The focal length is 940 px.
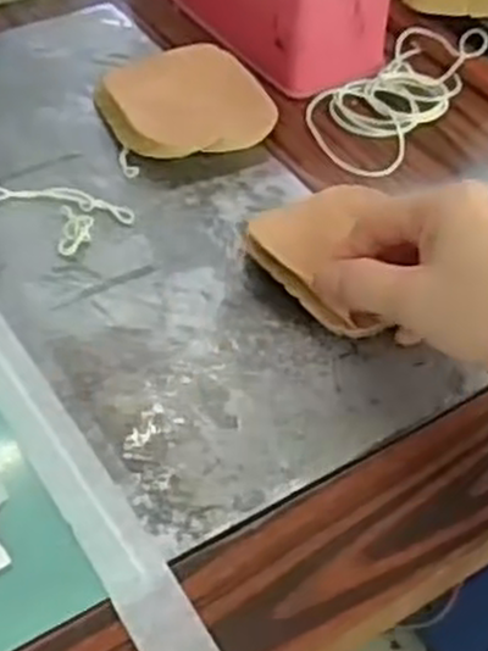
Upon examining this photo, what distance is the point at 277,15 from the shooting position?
522 mm

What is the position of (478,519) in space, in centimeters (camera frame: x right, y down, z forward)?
(9.2, 7.7, 37.1)

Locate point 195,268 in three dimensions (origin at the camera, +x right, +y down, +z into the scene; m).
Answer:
(-0.023, -0.026, 0.445)

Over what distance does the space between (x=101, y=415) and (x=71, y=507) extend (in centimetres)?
4.6

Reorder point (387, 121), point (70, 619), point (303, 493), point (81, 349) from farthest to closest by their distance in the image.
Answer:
point (387, 121) → point (81, 349) → point (303, 493) → point (70, 619)

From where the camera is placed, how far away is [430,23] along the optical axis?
1.924 ft

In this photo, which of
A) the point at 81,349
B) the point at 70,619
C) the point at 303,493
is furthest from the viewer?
the point at 81,349

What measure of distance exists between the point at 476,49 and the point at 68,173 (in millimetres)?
257

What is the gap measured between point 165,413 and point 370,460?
0.281 feet

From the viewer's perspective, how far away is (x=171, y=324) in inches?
16.57

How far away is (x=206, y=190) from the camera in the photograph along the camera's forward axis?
1.587 ft

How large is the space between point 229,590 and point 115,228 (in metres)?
0.196

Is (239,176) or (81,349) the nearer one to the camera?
(81,349)

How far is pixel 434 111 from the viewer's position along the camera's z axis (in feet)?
1.766

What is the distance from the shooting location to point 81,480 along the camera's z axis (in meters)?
0.361

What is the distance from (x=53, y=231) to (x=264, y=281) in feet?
0.343

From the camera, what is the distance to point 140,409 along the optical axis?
1.273 ft

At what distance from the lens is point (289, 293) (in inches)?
16.89

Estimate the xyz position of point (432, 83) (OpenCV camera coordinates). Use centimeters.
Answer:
(10.8, -13.8, 55.1)

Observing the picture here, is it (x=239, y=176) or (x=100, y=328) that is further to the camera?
(x=239, y=176)

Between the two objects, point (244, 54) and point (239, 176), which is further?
point (244, 54)

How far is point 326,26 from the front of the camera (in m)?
0.525

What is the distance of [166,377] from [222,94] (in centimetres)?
17.8
